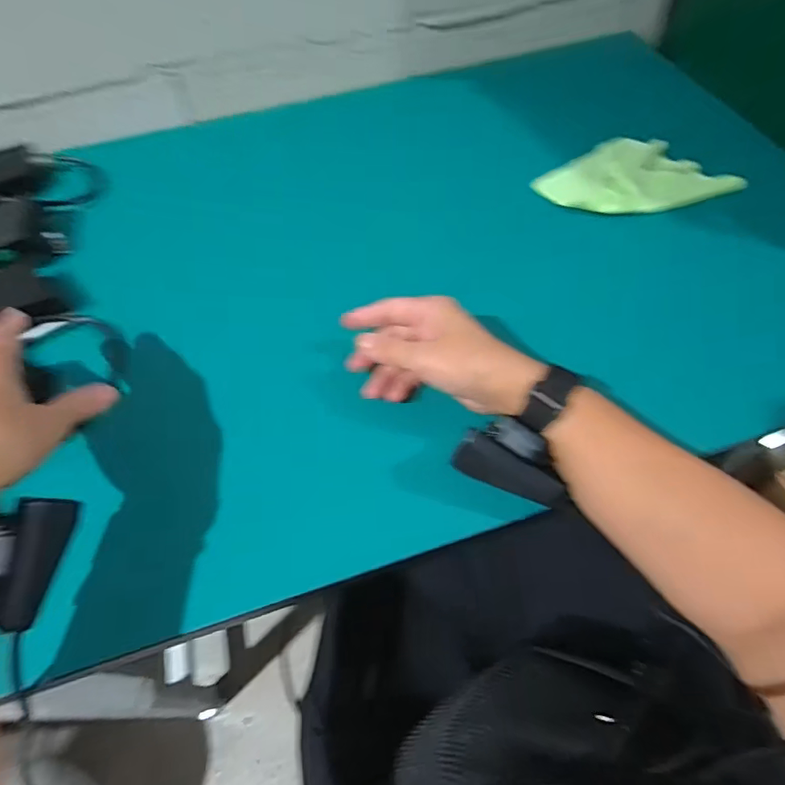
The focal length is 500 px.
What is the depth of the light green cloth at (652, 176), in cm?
51.9
